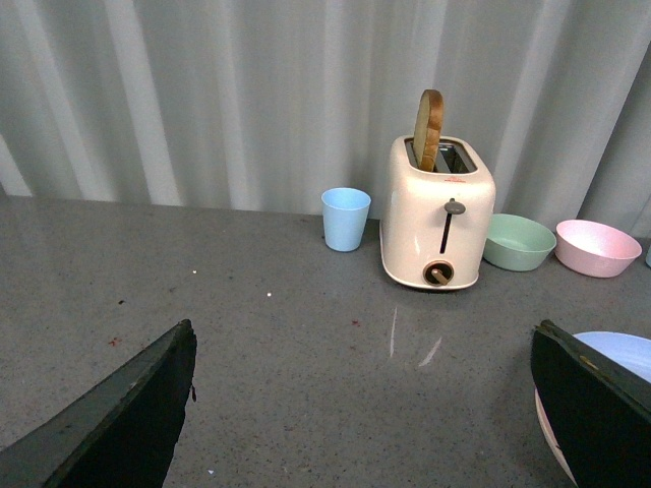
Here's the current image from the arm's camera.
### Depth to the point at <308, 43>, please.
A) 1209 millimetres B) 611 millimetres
B)

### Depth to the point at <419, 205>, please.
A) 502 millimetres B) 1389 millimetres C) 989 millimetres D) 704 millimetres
A)

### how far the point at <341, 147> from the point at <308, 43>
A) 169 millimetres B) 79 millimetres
A)

